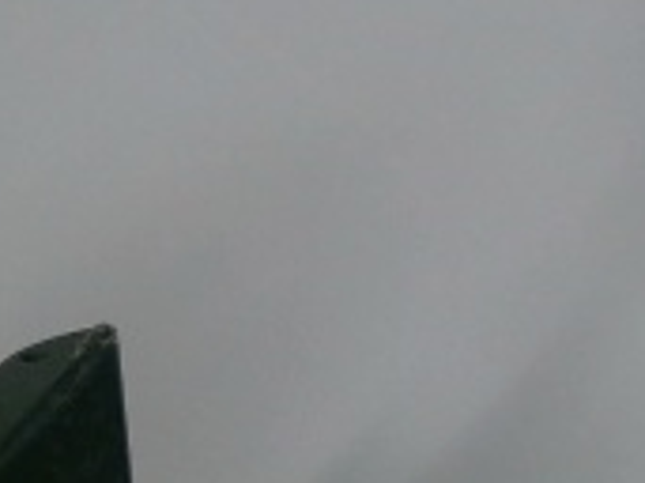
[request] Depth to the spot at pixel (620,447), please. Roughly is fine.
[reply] ~5 inches
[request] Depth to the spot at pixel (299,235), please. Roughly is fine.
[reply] ~7 inches
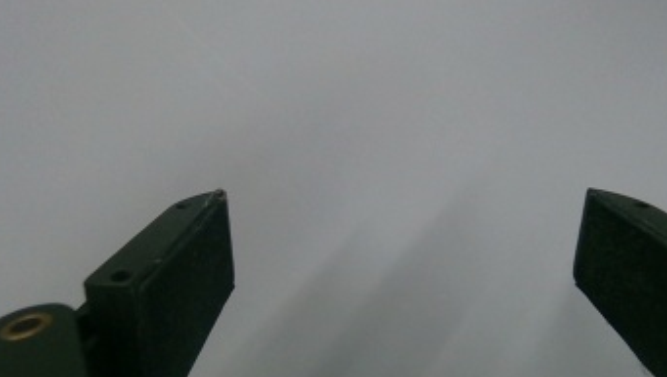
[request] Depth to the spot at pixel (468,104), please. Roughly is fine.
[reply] ~7 inches
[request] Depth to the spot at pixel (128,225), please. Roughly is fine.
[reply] ~6 inches
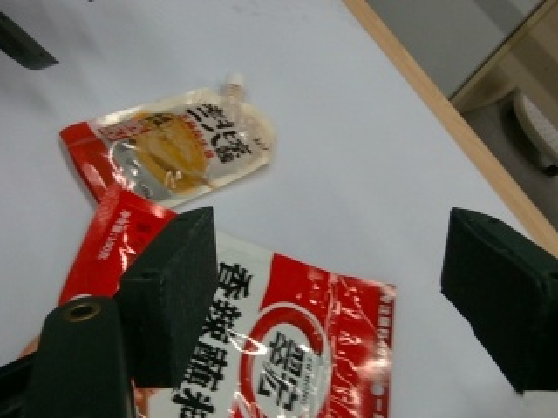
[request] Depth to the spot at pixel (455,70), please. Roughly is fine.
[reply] ~56 inches
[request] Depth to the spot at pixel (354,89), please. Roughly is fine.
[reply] ~17 inches
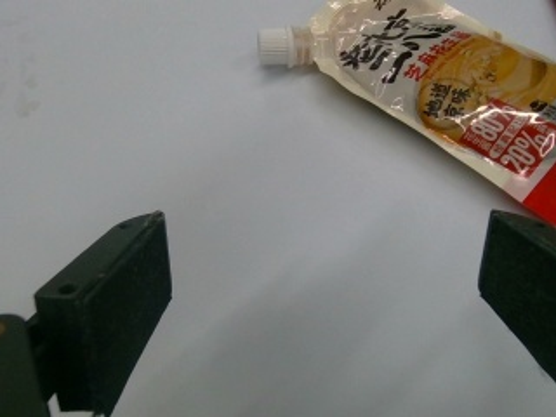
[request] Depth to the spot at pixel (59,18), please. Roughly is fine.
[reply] ~10 inches
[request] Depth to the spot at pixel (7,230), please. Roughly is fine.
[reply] ~7 inches
